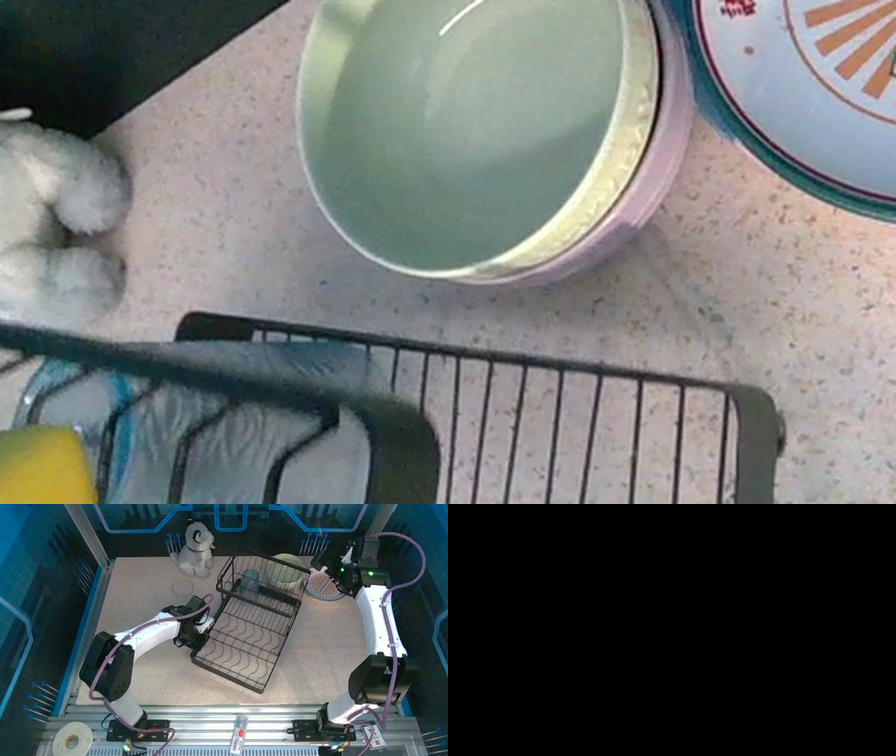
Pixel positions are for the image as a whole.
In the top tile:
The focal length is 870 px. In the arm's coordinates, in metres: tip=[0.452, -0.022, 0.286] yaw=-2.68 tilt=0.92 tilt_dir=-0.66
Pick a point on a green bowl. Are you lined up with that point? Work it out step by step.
Green bowl: pixel (473, 81)
Spot straight below the gripper: (894, 451)
Gap right in the picture: about -0.150 m
Gap up in the picture: about 0.163 m
Picture right, in the arm's axes = (cos(yaw), sin(yaw)) = (cos(-2.68), sin(-2.68)) = (-0.895, -0.445)
Picture up, in the arm's axes = (-sin(yaw), cos(yaw)) = (0.445, -0.895)
Move = gap right * picture right + gap up * picture up = -0.150 * (-0.895, -0.445) + 0.163 * (0.445, -0.895) = (0.207, -0.079) m
Target = tip + move = (0.452, -0.022) + (0.207, -0.079) = (0.659, -0.101) m
Length of the move = sqrt(0.207^2 + (-0.079)^2) = 0.222 m
Lined up (within 0.02 m)? 0.222 >= 0.02, so no
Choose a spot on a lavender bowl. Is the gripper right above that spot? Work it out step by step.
Lavender bowl: pixel (651, 191)
Spot straight below the gripper: (894, 451)
Gap right in the picture: about -0.065 m
Gap up in the picture: about 0.095 m
Picture right, in the arm's axes = (cos(yaw), sin(yaw)) = (cos(-2.68), sin(-2.68)) = (-0.895, -0.445)
Picture up, in the arm's axes = (-sin(yaw), cos(yaw)) = (0.445, -0.895)
Move = gap right * picture right + gap up * picture up = -0.065 * (-0.895, -0.445) + 0.095 * (0.445, -0.895) = (0.100, -0.056) m
Target = tip + move = (0.452, -0.022) + (0.100, -0.056) = (0.552, -0.078) m
Length of the move = sqrt(0.100^2 + (-0.056)^2) = 0.115 m
Lined up (within 0.02 m)? 0.115 >= 0.02, so no
